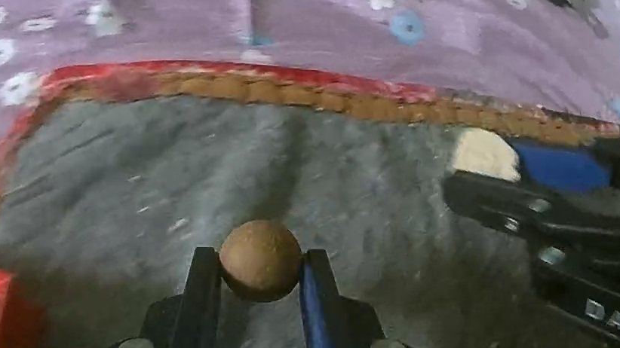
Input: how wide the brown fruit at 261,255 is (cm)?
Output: roughly 2.0 cm
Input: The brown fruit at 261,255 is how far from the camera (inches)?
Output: Around 4.3 in.
